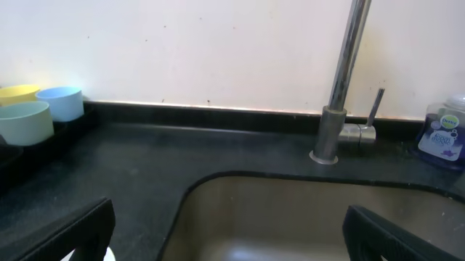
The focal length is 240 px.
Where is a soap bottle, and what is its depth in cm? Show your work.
Location: (439, 145)
Edges: (438, 103), (438, 165)
Span in pixels = 165 - 103 = 62 px
Real span ≈ 10.9 cm
Depth = focal length * real span / span in pixels = 240 * 10.9 / 62 = 42.2 cm
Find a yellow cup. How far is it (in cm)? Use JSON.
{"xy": [19, 93], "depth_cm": 46.4}
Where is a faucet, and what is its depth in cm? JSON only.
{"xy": [336, 131], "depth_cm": 37.9}
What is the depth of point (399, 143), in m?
0.469
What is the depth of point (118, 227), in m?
0.276
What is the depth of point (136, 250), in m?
0.250
